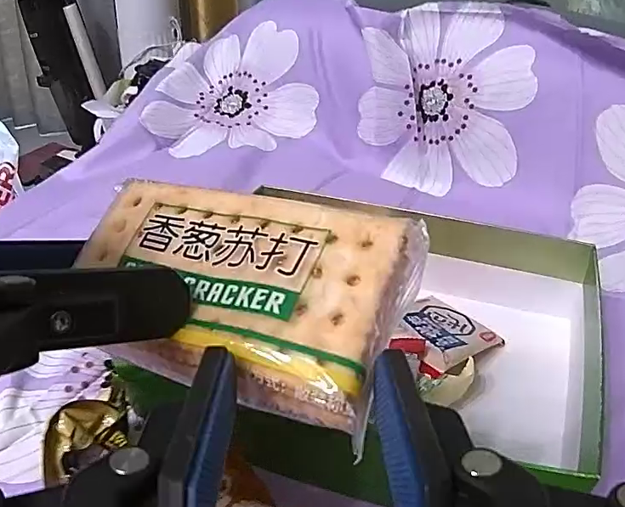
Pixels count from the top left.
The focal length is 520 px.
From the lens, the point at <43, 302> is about 3.9 inches away.
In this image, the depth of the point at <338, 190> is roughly 22.2 inches.
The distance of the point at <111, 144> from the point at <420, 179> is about 15.4 inches.
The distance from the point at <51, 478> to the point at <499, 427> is 10.6 inches.
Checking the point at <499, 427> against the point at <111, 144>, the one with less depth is the point at <499, 427>.
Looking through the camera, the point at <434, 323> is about 13.7 inches away.
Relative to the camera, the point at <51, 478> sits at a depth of 9.6 inches.
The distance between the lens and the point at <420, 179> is 23.8 inches.
